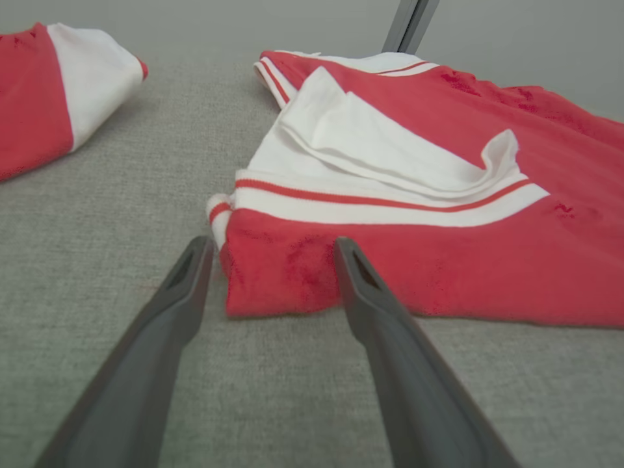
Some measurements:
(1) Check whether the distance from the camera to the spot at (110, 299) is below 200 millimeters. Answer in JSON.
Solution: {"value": true}
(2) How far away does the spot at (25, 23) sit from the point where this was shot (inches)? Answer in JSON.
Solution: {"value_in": 17.5}
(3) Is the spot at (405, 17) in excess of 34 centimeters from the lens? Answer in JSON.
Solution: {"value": true}
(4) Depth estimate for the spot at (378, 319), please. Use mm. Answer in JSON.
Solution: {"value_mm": 76}
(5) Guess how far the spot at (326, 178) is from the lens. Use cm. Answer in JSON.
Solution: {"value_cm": 14.5}
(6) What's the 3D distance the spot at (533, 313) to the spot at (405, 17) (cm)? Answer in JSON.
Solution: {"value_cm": 56.0}
